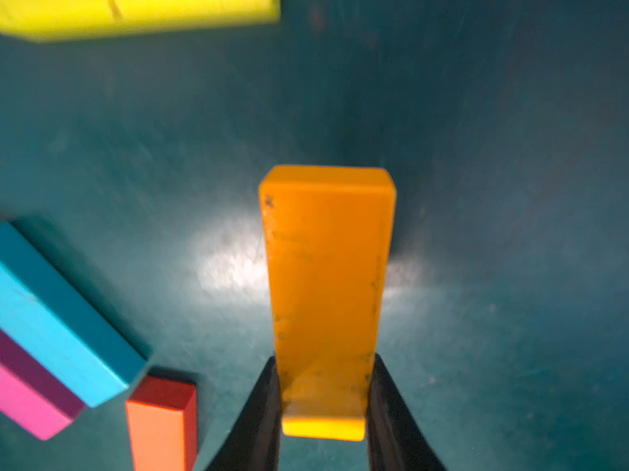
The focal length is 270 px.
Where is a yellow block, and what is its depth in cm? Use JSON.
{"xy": [327, 208], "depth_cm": 6.1}
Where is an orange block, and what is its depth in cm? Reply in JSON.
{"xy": [160, 407], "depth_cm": 13.7}
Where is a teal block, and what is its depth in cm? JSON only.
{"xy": [97, 355], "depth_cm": 12.9}
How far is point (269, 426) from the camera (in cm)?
7.2
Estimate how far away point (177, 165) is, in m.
0.110
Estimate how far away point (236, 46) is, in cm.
9.5
